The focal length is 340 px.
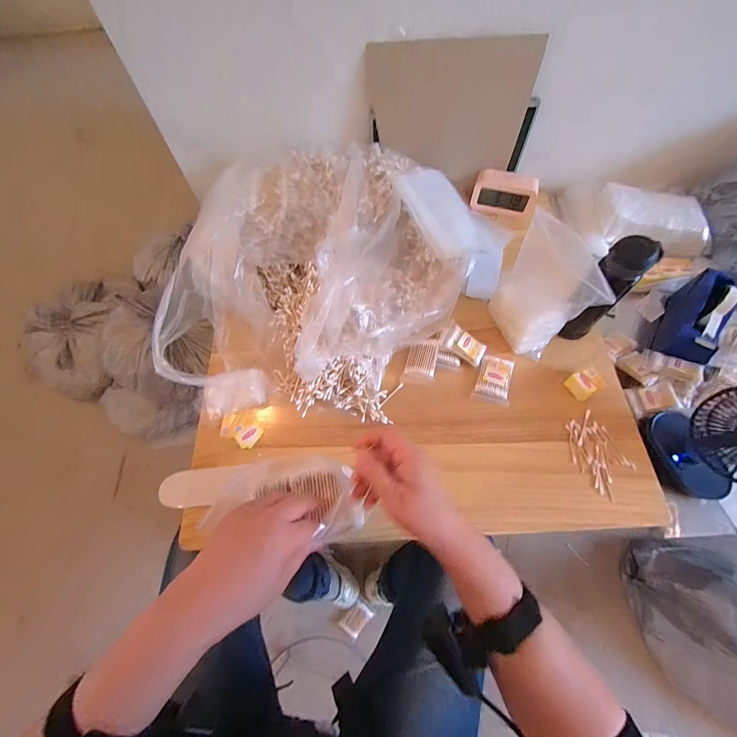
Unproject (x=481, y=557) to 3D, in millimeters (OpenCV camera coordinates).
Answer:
(104, 173, 312)

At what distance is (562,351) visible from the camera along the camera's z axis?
2.155 ft

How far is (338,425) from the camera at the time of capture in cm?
63.7

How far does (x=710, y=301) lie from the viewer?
0.633 meters

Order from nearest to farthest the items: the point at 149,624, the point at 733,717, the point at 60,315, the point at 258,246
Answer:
the point at 149,624 → the point at 258,246 → the point at 733,717 → the point at 60,315

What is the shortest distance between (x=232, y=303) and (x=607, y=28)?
6.737 feet

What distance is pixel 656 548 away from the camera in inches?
35.78

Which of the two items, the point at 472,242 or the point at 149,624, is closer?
the point at 149,624

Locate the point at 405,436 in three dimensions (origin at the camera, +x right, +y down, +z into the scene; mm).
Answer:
(66, 120, 600)

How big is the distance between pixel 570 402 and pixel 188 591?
0.622m

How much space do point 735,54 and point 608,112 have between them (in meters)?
0.442

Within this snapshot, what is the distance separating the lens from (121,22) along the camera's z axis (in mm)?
536

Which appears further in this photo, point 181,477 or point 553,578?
point 553,578

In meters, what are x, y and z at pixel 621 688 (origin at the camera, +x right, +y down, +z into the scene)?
(0.633, 0.800, 0.851)

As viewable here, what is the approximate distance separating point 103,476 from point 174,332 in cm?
80.7

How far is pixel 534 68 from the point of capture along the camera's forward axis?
0.611 metres

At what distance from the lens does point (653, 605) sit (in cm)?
88.8

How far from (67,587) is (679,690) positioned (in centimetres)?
173.7

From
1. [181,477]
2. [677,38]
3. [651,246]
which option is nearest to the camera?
[651,246]

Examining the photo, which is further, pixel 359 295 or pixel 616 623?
pixel 616 623

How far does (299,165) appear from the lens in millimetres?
668

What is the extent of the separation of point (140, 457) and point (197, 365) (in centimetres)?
42.5

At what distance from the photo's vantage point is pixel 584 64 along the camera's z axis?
1.572 metres
